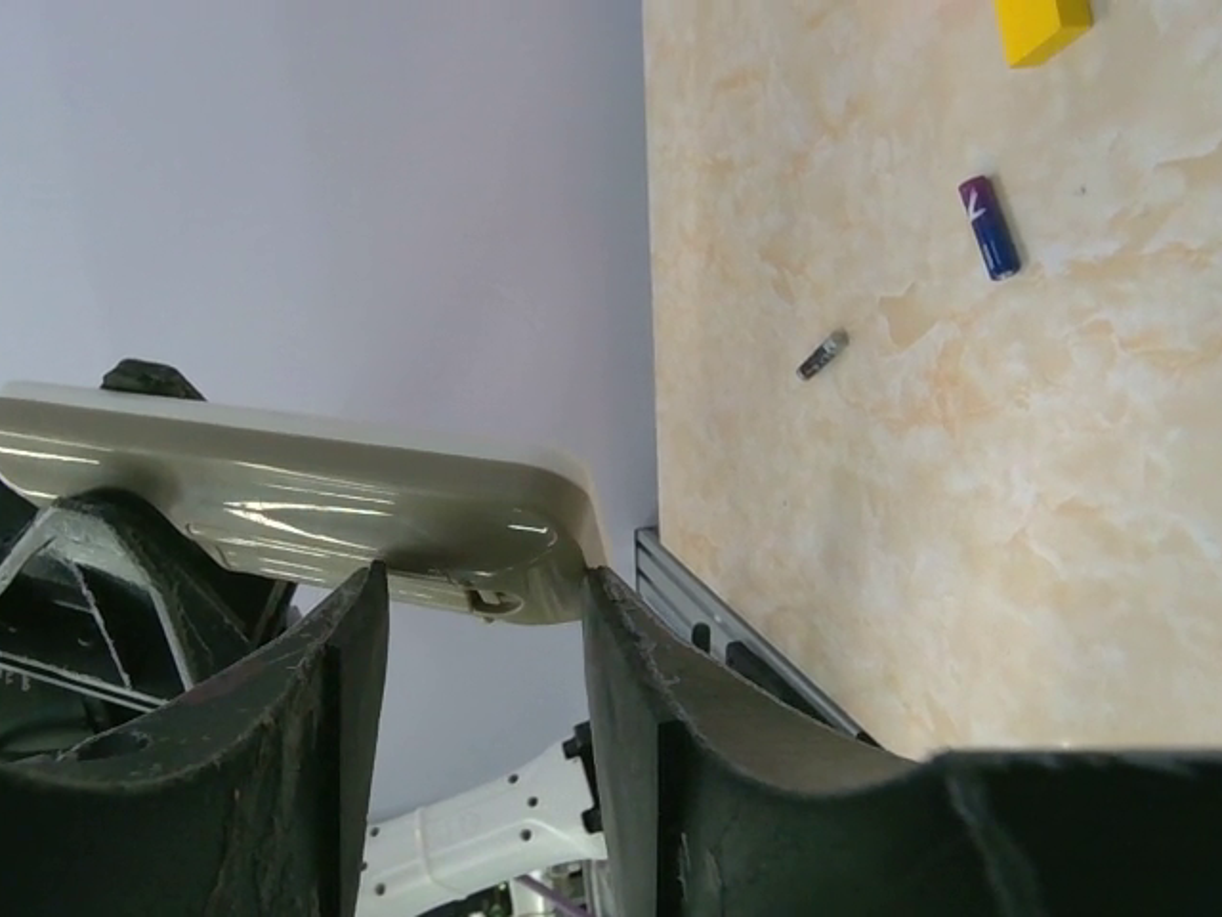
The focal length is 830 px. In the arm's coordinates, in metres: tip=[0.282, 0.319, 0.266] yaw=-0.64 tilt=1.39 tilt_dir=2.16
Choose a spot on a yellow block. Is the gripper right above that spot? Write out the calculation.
Yellow block: pixel (1032, 39)
Where the gripper would land: (484, 577)
Error right in the picture ≈ -0.169 m (as if seen from straight overhead; perspective puts the point's pixel right of the landing spot)
Error up in the picture ≈ 0.080 m
Picture right, in the arm's axes = (cos(yaw), sin(yaw)) = (cos(-0.64), sin(-0.64)) = (0.802, -0.597)
Picture up, in the arm's axes = (-sin(yaw), cos(yaw)) = (0.597, 0.802)
Move = error right × picture right + error up × picture up = -0.169 × (0.802, -0.597) + 0.080 × (0.597, 0.802) = (-0.088, 0.165) m
Target = tip + move = (0.282, 0.319) + (-0.088, 0.165) = (0.194, 0.484) m
Length of the move = √((-0.088)² + 0.165²) = 0.187 m
Lined up (within 0.02 m)? 0.187 ≥ 0.02, so no
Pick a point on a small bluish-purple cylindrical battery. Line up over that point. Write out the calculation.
Small bluish-purple cylindrical battery: pixel (986, 218)
Where the gripper would land: (484, 577)
Error right in the picture ≈ -0.175 m (as if seen from straight overhead; perspective puts the point's pixel right of the landing spot)
Error up in the picture ≈ 0.014 m
Picture right, in the arm's axes = (cos(yaw), sin(yaw)) = (cos(-0.64), sin(-0.64)) = (0.802, -0.597)
Picture up, in the arm's axes = (-sin(yaw), cos(yaw)) = (0.597, 0.802)
Move = error right × picture right + error up × picture up = -0.175 × (0.802, -0.597) + 0.014 × (0.597, 0.802) = (-0.132, 0.116) m
Target = tip + move = (0.282, 0.319) + (-0.132, 0.116) = (0.150, 0.435) m
Length of the move = √((-0.132)² + 0.116²) = 0.176 m
Lined up before moving (within 0.02 m)? 0.176 ≥ 0.02, so no
